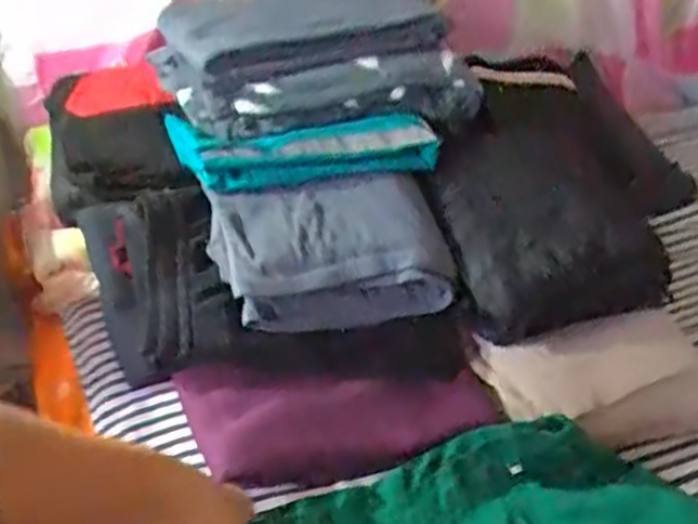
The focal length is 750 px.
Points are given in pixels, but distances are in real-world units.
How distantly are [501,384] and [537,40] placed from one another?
2.505 ft

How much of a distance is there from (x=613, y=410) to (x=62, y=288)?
0.637m

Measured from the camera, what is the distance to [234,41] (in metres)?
0.791

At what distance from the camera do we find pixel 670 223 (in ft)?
3.929

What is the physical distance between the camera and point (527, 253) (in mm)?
862

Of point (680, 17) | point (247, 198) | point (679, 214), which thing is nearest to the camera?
point (247, 198)

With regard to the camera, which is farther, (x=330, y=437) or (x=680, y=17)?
(x=680, y=17)

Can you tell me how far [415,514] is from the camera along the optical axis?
2.239 ft

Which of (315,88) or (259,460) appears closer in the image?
(259,460)

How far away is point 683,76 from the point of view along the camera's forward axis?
1570mm

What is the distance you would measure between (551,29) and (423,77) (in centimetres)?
60.8

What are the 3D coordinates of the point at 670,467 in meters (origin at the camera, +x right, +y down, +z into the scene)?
(0.337, 0.215, 0.803)

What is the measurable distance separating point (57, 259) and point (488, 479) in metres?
0.552

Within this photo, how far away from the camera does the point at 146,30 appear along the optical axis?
1097mm

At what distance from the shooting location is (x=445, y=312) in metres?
0.842

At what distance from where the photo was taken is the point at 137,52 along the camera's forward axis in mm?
1071

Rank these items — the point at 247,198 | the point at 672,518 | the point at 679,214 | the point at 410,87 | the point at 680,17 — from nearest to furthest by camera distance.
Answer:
the point at 672,518, the point at 247,198, the point at 410,87, the point at 679,214, the point at 680,17

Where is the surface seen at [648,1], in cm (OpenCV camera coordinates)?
(56.6, -49.2, 144.5)

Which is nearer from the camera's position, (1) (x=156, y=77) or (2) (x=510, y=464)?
(2) (x=510, y=464)

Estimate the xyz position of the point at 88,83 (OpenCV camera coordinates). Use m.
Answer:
(-0.349, -0.238, 0.996)

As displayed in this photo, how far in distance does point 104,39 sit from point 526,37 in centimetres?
71.1

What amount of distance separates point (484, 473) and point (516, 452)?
3.8 cm

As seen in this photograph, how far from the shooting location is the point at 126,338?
927 millimetres
